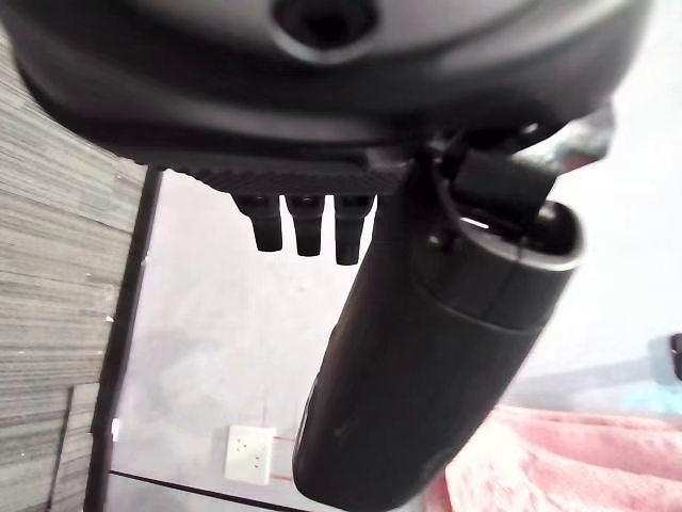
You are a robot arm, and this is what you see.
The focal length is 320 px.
Depth to the point at (298, 454), please. Round it.
I'd say 11 cm.

Which lies at a shorter distance from the camera: the point at (350, 463) or the point at (638, 298)?
The point at (350, 463) is closer to the camera.

What's the z-distance of the point at (91, 197) from the camera? Round it.
70 cm, roughly.

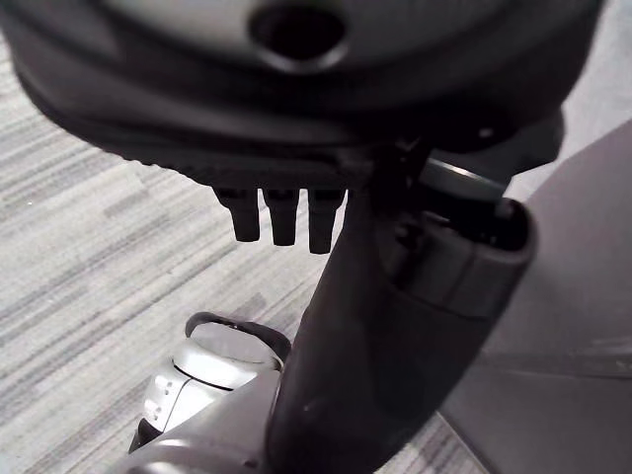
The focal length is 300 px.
Depth to the point at (444, 412), please. Round it.
I'd say 25 cm.

Which lies at a shorter distance from the camera: the point at (550, 278) or the point at (617, 267)?
The point at (617, 267) is closer to the camera.

What's the z-distance of the point at (79, 374) from the camera? Round it.
48 cm, roughly.

